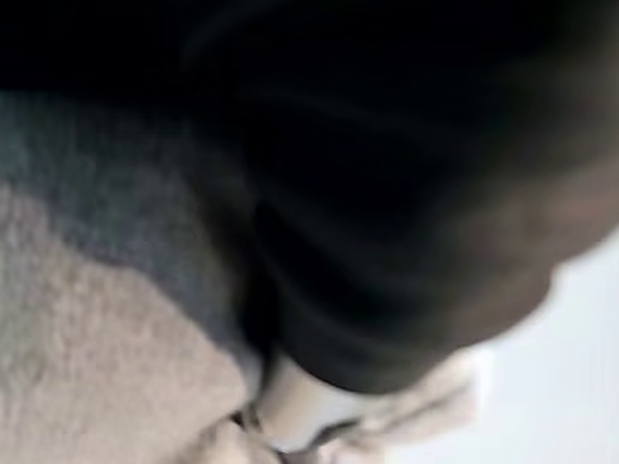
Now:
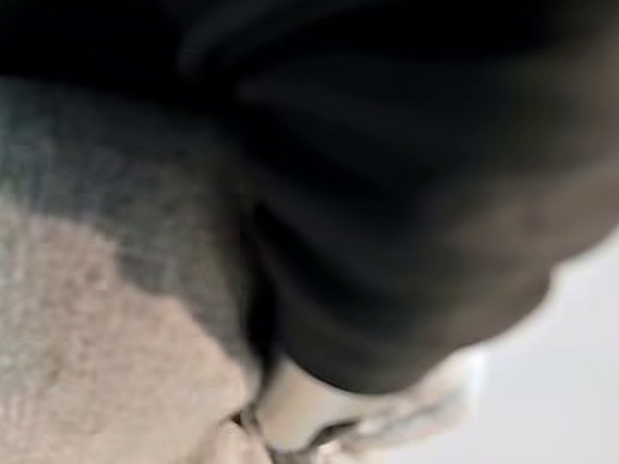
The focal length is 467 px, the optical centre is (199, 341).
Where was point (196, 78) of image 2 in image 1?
on the gripper
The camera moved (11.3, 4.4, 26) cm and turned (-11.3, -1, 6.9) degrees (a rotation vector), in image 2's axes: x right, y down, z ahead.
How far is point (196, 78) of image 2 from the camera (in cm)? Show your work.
Match in image 1: it moves with the camera, so can't triangulate
Estimated depth ≈ 6.5 cm
